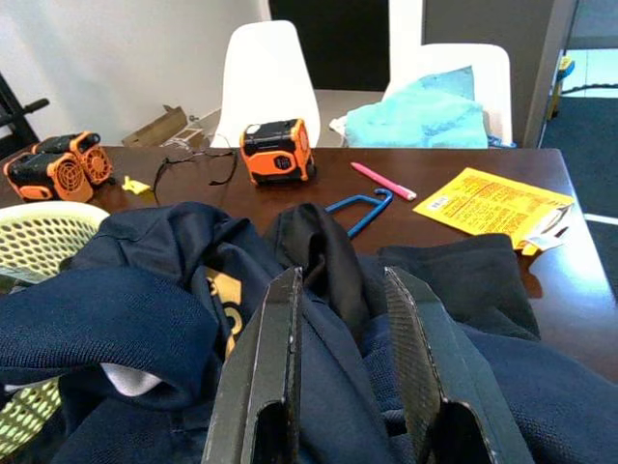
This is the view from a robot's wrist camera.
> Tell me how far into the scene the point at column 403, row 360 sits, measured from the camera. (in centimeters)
8.8
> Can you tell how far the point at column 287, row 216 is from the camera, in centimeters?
29.5
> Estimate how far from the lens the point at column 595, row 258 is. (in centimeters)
36.9
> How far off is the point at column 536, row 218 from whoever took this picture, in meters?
0.414
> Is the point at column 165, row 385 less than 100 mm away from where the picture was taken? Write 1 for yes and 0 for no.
0
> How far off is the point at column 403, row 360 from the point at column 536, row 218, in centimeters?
39.5
